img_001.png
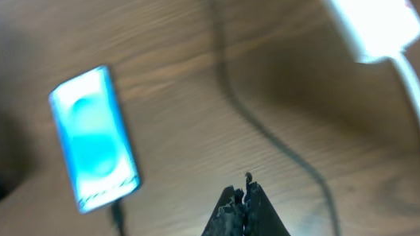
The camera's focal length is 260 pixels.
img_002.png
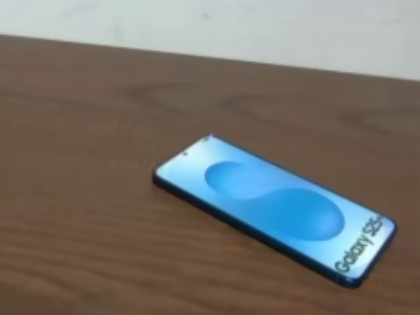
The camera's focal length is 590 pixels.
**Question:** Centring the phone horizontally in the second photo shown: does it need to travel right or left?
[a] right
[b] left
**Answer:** [b] left

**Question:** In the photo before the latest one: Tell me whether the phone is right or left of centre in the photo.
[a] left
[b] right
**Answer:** [a] left

